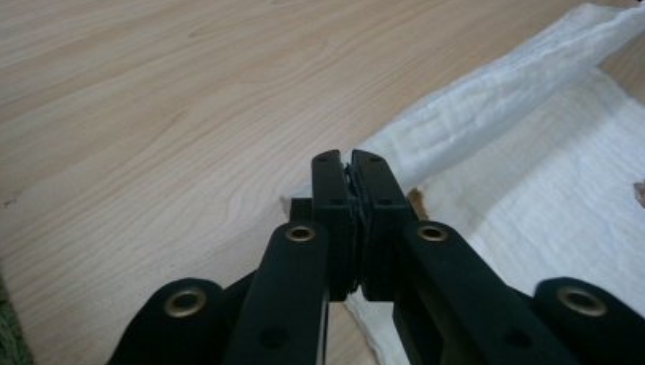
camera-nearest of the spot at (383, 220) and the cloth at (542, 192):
spot at (383, 220)
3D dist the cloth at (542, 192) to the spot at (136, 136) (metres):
0.253
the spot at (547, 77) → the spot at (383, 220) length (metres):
0.147
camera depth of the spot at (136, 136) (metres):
0.209
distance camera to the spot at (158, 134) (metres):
0.211
